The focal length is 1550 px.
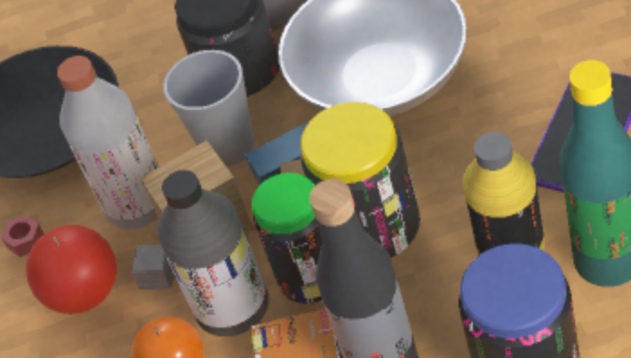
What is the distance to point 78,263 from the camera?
1347 millimetres

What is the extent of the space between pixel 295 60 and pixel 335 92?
5.0 centimetres

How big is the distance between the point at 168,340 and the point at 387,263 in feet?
0.717

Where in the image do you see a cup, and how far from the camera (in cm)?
[207,87], 146.7 cm

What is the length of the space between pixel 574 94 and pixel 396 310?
0.715ft

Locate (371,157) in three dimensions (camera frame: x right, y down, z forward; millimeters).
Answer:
(46, -18, 1275)

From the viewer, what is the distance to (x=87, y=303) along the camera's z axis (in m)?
1.362

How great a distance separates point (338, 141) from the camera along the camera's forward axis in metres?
1.294

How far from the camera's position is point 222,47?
4.801ft

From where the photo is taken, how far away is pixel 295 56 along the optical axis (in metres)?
1.508

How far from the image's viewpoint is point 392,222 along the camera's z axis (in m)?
1.327

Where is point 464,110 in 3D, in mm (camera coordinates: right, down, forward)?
(140, -64, 1456)

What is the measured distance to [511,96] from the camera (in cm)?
145.6

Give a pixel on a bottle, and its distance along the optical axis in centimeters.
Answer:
[106,143], 135.6 centimeters

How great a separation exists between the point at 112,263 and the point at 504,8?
18.38 inches

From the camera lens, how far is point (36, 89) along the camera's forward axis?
1.579 meters
